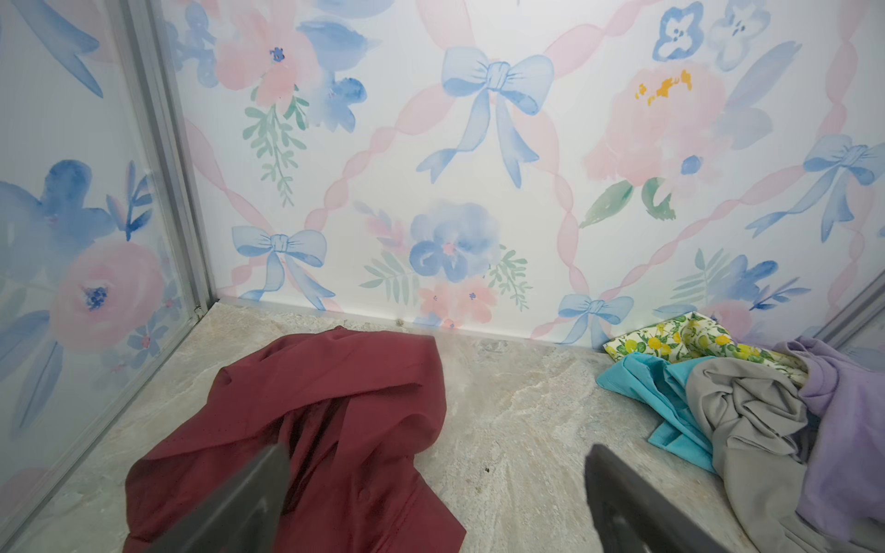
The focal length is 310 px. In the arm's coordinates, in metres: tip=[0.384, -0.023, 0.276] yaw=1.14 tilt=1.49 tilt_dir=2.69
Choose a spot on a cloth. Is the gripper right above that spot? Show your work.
Cloth: at (335, 406)
Going straight down, the gripper lands: below the image
Offset right in the image ≈ -0.059 m
Offset up in the image ≈ 0.138 m
Image right, in the arm's axes = (cos(yaw), sin(yaw)) = (cos(1.14), sin(1.14)) = (0.418, 0.909)
Image up, in the arm's axes = (-sin(yaw), cos(yaw)) = (-0.909, 0.418)
Move = offset right × image right + offset up × image up = -0.059 × (0.418, 0.909) + 0.138 × (-0.909, 0.418) = (-0.150, 0.004) m
Goal = tip + move = (0.384, -0.023) + (-0.150, 0.004) = (0.234, -0.019) m
Distance to move = √((-0.150)² + 0.004²) = 0.150 m
Lined up (within 0.02 m)? 0.150 ≥ 0.02, so no
